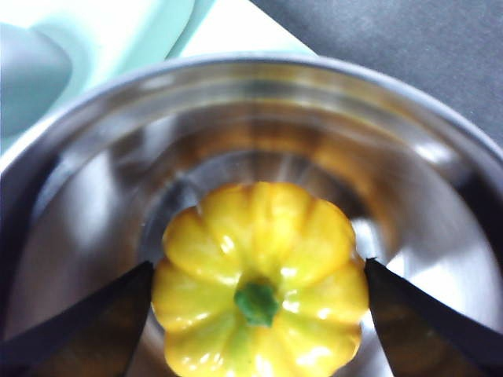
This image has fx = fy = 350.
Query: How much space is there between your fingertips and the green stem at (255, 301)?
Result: 1.1 inches
